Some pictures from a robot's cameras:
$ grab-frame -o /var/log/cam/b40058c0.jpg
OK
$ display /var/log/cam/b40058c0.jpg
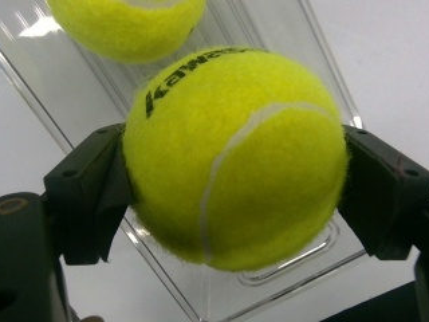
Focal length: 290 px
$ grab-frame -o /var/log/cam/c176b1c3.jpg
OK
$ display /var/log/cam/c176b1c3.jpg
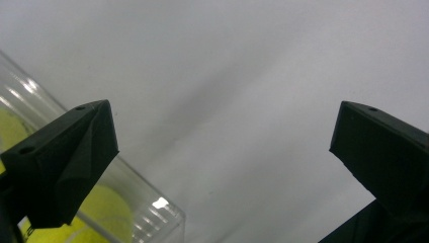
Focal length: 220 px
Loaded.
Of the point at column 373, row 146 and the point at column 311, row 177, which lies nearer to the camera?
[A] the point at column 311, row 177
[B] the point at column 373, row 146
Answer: B
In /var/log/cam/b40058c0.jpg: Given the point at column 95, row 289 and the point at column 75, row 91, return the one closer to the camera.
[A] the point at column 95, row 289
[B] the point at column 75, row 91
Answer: B
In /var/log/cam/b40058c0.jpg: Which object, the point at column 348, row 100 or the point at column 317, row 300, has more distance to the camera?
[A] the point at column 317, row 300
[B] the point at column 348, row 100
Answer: A
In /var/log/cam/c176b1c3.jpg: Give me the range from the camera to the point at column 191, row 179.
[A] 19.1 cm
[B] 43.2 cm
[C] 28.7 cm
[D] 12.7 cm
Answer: A
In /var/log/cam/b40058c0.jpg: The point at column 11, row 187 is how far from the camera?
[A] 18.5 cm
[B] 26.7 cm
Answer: A
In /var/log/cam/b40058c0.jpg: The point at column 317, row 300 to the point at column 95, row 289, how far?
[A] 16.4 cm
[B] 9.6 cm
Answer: A
